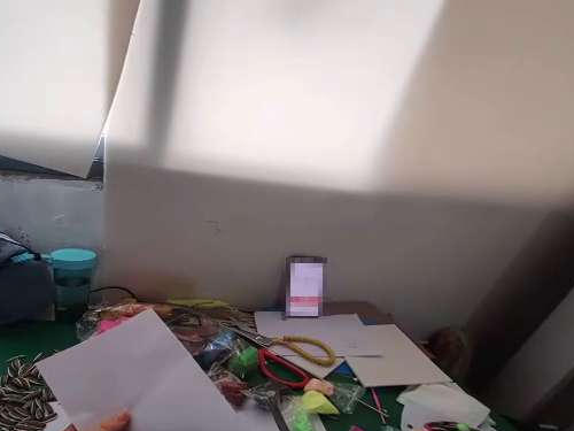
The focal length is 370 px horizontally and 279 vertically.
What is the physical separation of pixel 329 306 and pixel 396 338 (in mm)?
157

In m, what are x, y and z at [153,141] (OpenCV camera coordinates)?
(-0.218, -0.158, 0.591)

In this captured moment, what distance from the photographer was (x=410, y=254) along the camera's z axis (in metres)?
0.856

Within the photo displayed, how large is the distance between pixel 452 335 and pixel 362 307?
0.345 metres

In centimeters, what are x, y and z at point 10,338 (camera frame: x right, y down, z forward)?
(-46.3, 27.2, 51.0)

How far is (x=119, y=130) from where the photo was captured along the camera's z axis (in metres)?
0.565

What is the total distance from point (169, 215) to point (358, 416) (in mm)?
523

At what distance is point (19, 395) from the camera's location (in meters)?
0.383

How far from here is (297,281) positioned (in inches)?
30.41

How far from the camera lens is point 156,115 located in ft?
1.902

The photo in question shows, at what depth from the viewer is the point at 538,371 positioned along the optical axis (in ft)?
2.853

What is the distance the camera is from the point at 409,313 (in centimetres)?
91.3

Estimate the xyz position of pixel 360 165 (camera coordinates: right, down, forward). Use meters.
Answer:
(0.126, -0.117, 0.736)

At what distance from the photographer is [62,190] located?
0.579m

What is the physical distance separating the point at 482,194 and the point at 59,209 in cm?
81.8

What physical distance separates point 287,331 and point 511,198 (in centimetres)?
58.3

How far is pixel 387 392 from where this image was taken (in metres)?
0.591

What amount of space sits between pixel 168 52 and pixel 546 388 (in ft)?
3.614
